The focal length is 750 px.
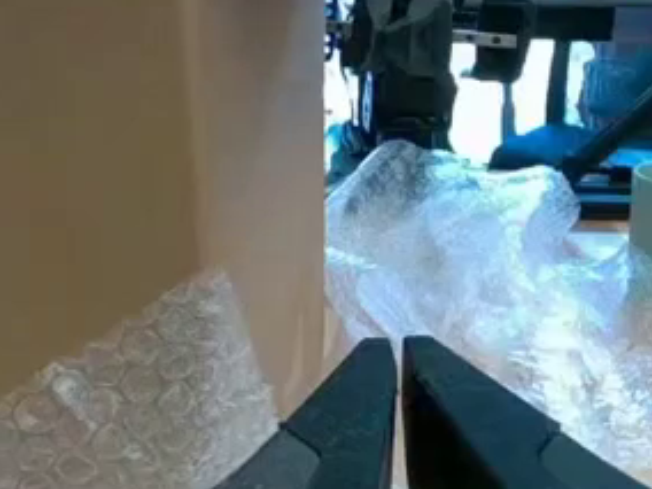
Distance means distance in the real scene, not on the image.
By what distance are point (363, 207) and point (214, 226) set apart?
414mm

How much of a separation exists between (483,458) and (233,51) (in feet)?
0.53

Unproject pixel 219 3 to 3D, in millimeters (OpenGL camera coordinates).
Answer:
(-28, 62, -193)

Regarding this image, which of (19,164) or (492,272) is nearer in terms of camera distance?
(19,164)

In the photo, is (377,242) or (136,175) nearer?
(136,175)

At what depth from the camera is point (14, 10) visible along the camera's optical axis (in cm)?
17.6

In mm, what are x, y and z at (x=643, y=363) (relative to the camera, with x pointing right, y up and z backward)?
(194, -73, -451)

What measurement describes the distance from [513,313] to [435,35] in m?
0.22

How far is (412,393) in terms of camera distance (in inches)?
3.57

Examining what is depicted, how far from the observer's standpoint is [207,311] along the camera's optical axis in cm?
20.0

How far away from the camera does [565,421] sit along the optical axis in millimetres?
392

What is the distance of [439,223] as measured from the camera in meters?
0.60

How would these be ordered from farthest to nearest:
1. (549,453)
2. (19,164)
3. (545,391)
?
(545,391)
(19,164)
(549,453)

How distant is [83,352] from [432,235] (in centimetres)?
41.1

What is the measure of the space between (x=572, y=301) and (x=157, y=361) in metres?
0.38

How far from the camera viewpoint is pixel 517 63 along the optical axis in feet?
1.84

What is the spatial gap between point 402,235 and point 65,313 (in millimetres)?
408

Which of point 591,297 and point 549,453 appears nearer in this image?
point 549,453

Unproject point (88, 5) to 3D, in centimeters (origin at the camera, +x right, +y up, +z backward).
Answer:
(-5.6, 5.6, -17.5)

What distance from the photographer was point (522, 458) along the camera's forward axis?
0.07 m

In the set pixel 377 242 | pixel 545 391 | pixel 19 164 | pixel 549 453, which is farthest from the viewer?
pixel 377 242

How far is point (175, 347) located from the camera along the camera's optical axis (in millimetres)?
200

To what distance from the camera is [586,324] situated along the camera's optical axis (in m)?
0.48
